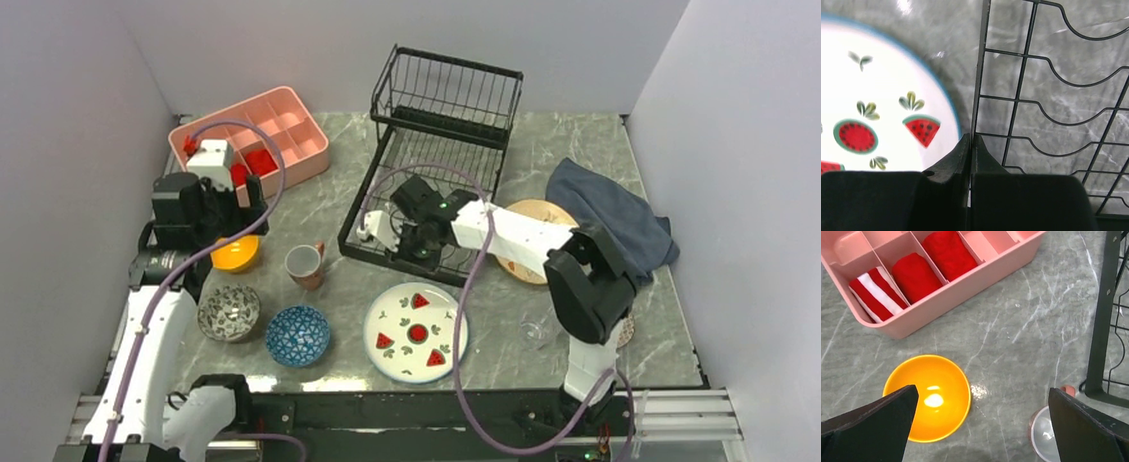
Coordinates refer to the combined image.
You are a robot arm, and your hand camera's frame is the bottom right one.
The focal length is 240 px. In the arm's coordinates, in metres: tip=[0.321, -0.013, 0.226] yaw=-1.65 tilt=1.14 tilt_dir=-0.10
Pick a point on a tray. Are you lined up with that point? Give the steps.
Tray: at (950, 303)
Spot straight below the gripper: (980, 412)
Gap right in the image ≈ -0.051 m
Gap up in the image ≈ 0.159 m
Image right, in the arm's axes = (cos(yaw), sin(yaw)) = (cos(-1.65), sin(-1.65)) = (-0.079, -0.997)
Image up, in the arm's axes = (-sin(yaw), cos(yaw)) = (0.997, -0.079)
Move = gap right * image right + gap up * image up = -0.051 * (-0.079, -0.997) + 0.159 * (0.997, -0.079) = (0.163, 0.038) m
Goal = tip + move = (0.321, -0.013) + (0.163, 0.038) = (0.484, 0.025) m
Length of the move = sqrt(0.163^2 + 0.038^2) = 0.167 m
Lined up (within 0.02 m)? 0.167 >= 0.02, so no
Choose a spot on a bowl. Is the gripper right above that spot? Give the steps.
Bowl: at (927, 396)
Spot straight below the gripper: (980, 412)
Gap right in the image ≈ -0.077 m
Gap up in the image ≈ 0.020 m
Image right, in the arm's axes = (cos(yaw), sin(yaw)) = (cos(-1.65), sin(-1.65)) = (-0.079, -0.997)
Image up, in the arm's axes = (-sin(yaw), cos(yaw)) = (0.997, -0.079)
Move = gap right * image right + gap up * image up = -0.077 * (-0.079, -0.997) + 0.020 * (0.997, -0.079) = (0.026, 0.075) m
Goal = tip + move = (0.321, -0.013) + (0.026, 0.075) = (0.347, 0.062) m
Length of the move = sqrt(0.026^2 + 0.075^2) = 0.079 m
Lined up (within 0.02 m)? 0.079 >= 0.02, so no
